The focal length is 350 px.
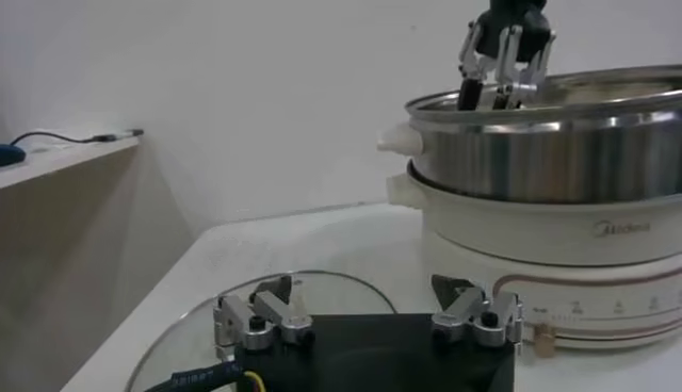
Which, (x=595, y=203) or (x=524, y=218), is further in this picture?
(x=524, y=218)

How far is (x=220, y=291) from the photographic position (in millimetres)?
499

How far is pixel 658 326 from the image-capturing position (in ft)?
0.94

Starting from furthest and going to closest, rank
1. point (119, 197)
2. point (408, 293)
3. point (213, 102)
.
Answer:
1. point (119, 197)
2. point (213, 102)
3. point (408, 293)

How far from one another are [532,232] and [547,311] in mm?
73

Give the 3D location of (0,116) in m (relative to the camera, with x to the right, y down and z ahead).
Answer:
(-0.679, -0.163, 0.686)

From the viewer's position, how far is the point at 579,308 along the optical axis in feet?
0.94

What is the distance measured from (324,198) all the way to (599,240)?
523mm

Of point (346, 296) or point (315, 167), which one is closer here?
point (346, 296)

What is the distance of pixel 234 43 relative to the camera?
0.64 meters

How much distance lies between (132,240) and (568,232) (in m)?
0.81

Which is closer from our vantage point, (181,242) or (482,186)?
(482,186)

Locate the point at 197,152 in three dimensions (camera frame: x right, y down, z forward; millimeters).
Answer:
(-296, -94, 704)

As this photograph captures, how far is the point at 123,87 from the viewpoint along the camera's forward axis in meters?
0.67

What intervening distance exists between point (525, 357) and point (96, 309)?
2.974 ft

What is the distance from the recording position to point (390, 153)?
27.48 inches

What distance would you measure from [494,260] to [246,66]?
0.55m

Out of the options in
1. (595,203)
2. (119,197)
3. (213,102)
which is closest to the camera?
(595,203)

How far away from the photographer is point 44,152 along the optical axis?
22.74 inches

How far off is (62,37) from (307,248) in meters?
0.60

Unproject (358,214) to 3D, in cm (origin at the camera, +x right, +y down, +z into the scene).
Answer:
(2.7, 3.0, 68.4)

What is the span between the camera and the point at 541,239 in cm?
28.3

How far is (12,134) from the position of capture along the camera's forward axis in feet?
2.29
